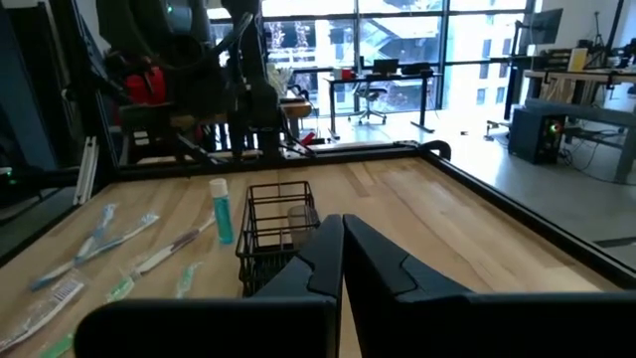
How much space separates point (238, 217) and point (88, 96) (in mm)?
415

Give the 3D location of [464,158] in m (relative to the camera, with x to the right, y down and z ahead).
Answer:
(1.466, -0.172, 3.191)

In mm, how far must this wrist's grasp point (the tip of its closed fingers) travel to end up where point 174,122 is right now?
352

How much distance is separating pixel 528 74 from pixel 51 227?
13.335ft

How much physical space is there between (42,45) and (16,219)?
350.5 centimetres

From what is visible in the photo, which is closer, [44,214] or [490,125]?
[44,214]

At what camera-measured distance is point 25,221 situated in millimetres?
550

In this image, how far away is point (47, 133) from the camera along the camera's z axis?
2.989 m

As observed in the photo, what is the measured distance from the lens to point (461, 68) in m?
4.447

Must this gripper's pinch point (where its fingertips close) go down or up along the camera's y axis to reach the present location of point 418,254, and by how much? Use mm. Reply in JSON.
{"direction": "down", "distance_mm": 81}

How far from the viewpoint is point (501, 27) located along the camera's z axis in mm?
4349

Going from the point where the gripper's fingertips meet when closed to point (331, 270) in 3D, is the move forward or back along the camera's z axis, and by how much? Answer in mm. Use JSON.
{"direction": "back", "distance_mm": 41}

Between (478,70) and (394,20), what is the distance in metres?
1.354

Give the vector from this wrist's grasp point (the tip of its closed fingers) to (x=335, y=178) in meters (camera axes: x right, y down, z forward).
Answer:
(0.029, -0.013, 0.563)

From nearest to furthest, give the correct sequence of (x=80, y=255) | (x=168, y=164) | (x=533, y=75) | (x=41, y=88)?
(x=80, y=255) → (x=168, y=164) → (x=41, y=88) → (x=533, y=75)

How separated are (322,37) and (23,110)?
130.62 inches

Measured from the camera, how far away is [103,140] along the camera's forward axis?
677 millimetres

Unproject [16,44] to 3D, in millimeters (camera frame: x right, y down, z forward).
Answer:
(-2583, -1132, 2769)

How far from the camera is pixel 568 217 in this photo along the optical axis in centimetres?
206.8

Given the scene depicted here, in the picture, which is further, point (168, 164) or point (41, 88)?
point (41, 88)

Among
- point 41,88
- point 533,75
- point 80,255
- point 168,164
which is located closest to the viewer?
point 80,255

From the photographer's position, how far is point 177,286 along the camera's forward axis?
0.370 meters

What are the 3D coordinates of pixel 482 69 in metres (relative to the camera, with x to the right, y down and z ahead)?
(2.292, -1.472, 4.437)

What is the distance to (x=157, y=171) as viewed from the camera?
72.1 centimetres

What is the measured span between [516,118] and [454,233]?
3.317 meters

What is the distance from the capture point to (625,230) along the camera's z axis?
191.2 centimetres
